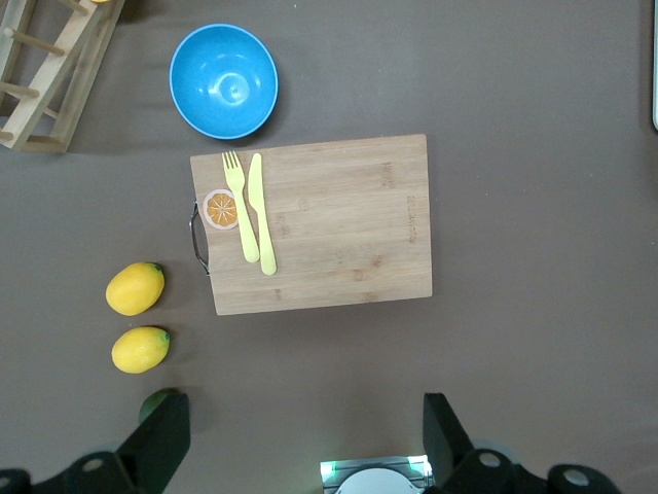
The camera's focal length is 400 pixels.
According to the wrist camera, the wooden cutting board located at <348, 201> sits relative to the claw's center line at 4 inches up.
In the wrist camera frame, the gripper points at the orange located at <220, 211> by going up.
Compared with the fingertips, the orange located at <220, 211> sits off to the side by 6 inches left.
The fingertips would draw level with the wooden cutting board located at <348, 201> after a forward move of 16 inches.
Along the tool axis, the orange located at <220, 211> sits beyond the tool tip by 16 inches.
The wooden cutting board located at <348, 201> lies to the gripper's right.
